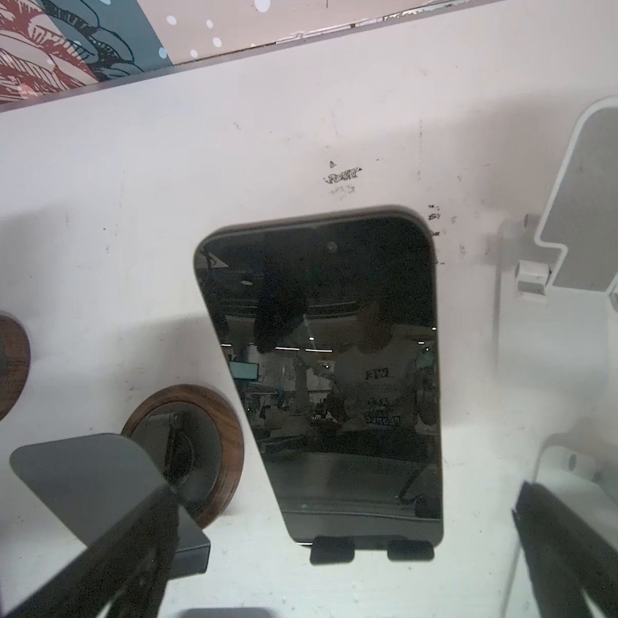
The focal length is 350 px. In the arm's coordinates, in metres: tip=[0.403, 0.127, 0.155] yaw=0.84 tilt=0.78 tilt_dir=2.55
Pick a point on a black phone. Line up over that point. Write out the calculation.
Black phone: pixel (324, 375)
Spot straight below the gripper: (363, 476)
Error right in the picture ≈ -0.009 m
Error up in the picture ≈ 0.035 m
Picture right, in the arm's axes = (cos(yaw), sin(yaw)) = (cos(0.84), sin(0.84)) = (0.667, 0.745)
Picture up, in the arm's axes = (-sin(yaw), cos(yaw)) = (-0.745, 0.667)
Move = error right * picture right + error up * picture up = -0.009 * (0.667, 0.745) + 0.035 * (-0.745, 0.667) = (-0.032, 0.017) m
Target = tip + move = (0.403, 0.127) + (-0.032, 0.017) = (0.371, 0.144) m
Distance to move = sqrt((-0.032)^2 + 0.017^2) = 0.036 m
Already lined up (within 0.02 m)? 0.036 >= 0.02, so no
